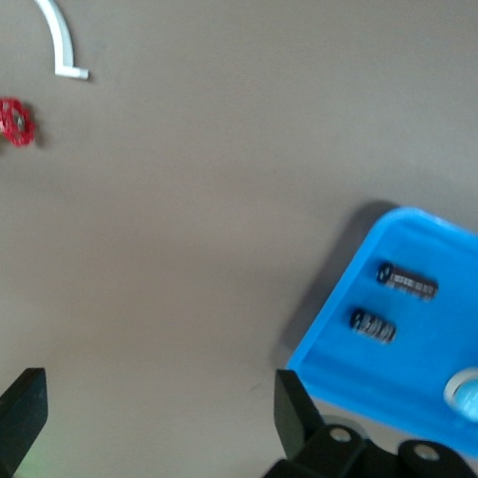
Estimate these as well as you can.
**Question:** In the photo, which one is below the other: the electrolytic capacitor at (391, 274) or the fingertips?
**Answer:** The fingertips

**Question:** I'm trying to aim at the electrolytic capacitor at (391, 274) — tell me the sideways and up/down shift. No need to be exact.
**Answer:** Right: 10in / up: 0in

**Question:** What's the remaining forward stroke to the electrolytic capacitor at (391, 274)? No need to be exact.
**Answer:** 11in

